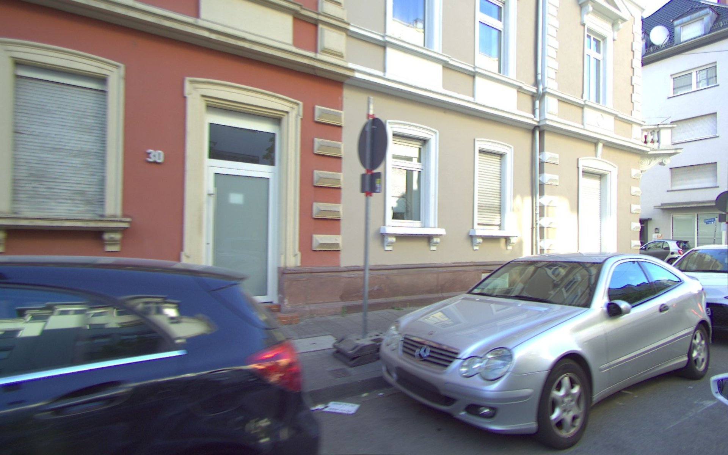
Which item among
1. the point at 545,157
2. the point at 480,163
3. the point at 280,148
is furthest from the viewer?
the point at 545,157

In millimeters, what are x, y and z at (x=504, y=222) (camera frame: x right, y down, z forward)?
(3360, -189, 9095)

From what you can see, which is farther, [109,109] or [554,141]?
[554,141]

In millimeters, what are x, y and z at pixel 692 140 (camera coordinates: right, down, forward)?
(18946, -5010, 21690)

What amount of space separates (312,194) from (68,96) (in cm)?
351

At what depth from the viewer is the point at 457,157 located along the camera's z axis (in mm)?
8239

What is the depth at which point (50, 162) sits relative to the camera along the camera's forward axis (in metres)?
4.79

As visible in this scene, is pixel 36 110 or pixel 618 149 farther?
pixel 618 149

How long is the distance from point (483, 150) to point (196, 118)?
6287 mm

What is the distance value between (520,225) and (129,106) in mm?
8405

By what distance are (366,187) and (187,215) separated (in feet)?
9.17

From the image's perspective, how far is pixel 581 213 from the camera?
1091cm

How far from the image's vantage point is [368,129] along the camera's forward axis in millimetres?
4367

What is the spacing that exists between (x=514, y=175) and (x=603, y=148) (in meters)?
3.85

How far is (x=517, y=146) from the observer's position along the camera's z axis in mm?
9342

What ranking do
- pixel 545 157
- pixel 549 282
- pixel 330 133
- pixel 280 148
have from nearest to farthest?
pixel 549 282, pixel 280 148, pixel 330 133, pixel 545 157

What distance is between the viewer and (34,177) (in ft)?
15.4

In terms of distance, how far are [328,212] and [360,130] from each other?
2.37 m

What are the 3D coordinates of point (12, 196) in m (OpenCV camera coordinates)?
(-4.35, -0.39, 4.58)

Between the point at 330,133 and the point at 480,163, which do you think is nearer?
the point at 330,133

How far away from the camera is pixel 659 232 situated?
22932mm

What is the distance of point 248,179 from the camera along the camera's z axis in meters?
6.16

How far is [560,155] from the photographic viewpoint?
9888mm
